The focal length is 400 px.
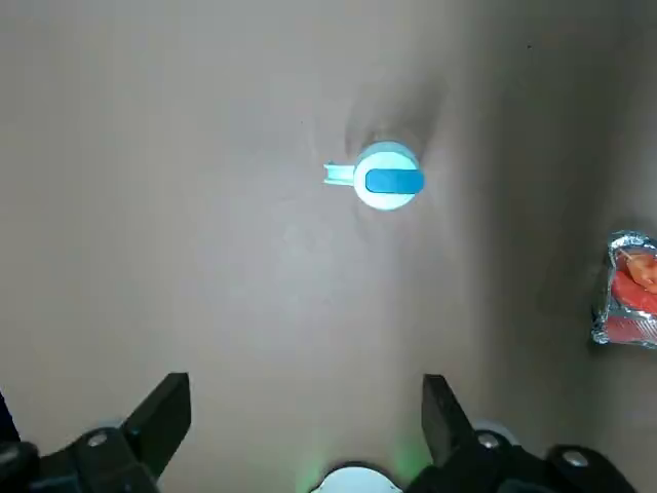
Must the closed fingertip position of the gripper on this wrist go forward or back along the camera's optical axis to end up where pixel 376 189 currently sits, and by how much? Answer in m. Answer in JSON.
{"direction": "forward", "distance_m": 0.210}

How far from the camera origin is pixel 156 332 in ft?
2.220

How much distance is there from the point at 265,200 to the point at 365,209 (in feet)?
0.484

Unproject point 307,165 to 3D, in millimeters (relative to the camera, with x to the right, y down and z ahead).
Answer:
(-32, -122, 563)

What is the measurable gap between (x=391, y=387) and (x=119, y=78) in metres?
0.622

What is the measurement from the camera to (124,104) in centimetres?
57.1

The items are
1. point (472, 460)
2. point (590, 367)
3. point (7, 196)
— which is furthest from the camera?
point (7, 196)

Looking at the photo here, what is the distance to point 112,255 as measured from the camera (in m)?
0.645

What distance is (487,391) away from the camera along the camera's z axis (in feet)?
2.063

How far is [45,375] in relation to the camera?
0.737m

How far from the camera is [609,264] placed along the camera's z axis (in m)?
0.521

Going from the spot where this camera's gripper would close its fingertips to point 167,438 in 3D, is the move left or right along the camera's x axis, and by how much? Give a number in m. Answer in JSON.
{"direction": "left", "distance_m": 0.043}

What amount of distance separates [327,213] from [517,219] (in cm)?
26.4

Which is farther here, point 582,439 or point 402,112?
point 582,439

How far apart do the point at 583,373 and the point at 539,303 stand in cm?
13.7

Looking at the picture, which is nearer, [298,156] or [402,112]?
[402,112]

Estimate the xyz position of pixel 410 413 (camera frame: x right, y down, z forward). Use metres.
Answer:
(0.132, 0.267, 0.658)

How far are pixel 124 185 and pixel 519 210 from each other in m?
0.580

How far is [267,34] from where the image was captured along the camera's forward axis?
521 mm

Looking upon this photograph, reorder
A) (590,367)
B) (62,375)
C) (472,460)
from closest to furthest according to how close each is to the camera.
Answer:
(472,460) < (590,367) < (62,375)

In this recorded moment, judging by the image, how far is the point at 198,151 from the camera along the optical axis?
0.578 m

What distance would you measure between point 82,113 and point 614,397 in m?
0.909

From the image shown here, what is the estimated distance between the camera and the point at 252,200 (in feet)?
1.930

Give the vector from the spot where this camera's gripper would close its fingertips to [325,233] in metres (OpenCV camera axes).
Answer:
(0.002, -0.078, 0.432)

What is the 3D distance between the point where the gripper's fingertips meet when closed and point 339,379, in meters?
0.526

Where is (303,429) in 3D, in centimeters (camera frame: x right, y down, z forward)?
(-4.7, 31.1, 69.5)

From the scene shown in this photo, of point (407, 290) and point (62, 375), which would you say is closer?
point (407, 290)
